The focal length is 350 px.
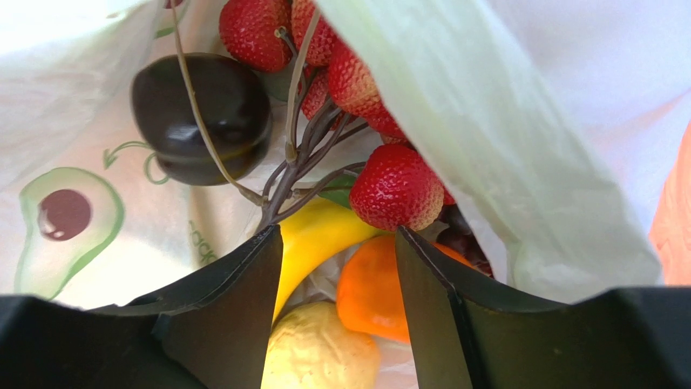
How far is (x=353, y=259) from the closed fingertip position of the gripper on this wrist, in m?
0.05

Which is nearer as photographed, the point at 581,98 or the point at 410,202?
the point at 410,202

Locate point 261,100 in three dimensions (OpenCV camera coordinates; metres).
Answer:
(-0.040, -0.046, 0.173)

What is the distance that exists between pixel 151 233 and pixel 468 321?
20.6cm

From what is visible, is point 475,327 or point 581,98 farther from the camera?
point 581,98

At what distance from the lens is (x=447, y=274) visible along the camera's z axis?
91 mm

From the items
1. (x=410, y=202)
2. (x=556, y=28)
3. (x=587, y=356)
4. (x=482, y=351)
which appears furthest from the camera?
(x=556, y=28)

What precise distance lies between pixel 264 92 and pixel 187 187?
3.14 inches

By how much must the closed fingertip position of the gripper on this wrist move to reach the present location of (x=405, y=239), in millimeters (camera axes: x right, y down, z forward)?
(26, 1, -14)

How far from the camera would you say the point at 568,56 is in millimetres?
202

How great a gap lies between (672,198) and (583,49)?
0.471 ft

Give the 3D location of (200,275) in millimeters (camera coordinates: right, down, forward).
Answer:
(-37, 22, 92)

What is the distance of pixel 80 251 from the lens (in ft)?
0.69

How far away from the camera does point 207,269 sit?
0.318ft

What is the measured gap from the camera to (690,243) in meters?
0.27

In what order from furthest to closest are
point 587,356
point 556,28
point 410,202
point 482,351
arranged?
1. point 556,28
2. point 410,202
3. point 482,351
4. point 587,356

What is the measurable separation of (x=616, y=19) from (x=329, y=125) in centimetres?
18.0

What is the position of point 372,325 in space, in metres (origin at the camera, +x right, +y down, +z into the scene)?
(0.016, 0.069, 0.182)

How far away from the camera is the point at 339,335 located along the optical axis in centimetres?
19.8

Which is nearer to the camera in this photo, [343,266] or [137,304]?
[137,304]

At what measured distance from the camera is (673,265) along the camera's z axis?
0.899 ft

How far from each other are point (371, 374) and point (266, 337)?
0.365ft

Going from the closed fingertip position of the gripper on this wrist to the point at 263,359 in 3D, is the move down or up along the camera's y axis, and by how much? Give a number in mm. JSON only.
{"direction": "down", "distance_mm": 39}

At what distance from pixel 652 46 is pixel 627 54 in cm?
1.5

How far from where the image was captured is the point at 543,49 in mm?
200

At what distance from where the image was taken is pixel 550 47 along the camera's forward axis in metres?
0.20

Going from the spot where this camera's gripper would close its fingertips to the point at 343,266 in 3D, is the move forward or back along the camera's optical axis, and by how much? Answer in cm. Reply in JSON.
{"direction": "forward", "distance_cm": 4.8}
